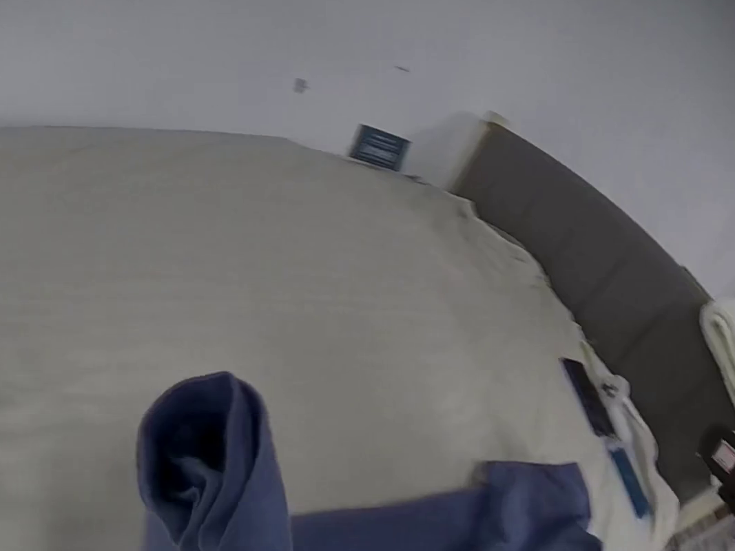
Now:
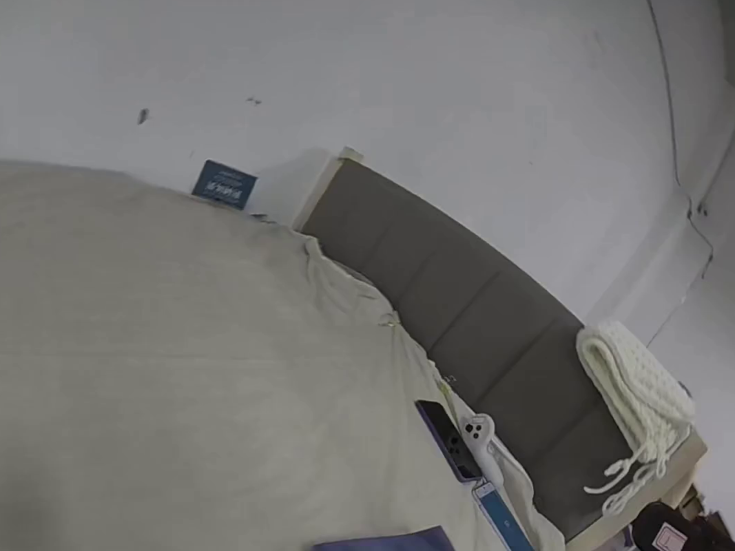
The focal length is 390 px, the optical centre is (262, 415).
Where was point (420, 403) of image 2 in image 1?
[564, 360]
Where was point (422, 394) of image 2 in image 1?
[566, 352]
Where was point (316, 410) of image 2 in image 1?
[481, 357]
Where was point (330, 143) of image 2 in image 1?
[476, 107]
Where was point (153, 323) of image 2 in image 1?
[350, 277]
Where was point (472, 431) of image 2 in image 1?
[607, 390]
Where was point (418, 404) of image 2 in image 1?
[562, 361]
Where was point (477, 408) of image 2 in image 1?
[613, 370]
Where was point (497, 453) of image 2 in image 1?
[627, 413]
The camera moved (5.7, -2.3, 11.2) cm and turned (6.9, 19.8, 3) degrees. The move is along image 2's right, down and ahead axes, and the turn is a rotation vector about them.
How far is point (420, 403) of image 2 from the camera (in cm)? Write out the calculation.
In image 1: (564, 360)
Lens distortion: too large to triangulate
Depth by eye ≈ 63.9 cm
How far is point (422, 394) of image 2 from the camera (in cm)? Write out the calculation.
In image 1: (566, 352)
Lens distortion: too large to triangulate
Depth by eye ≈ 66.8 cm
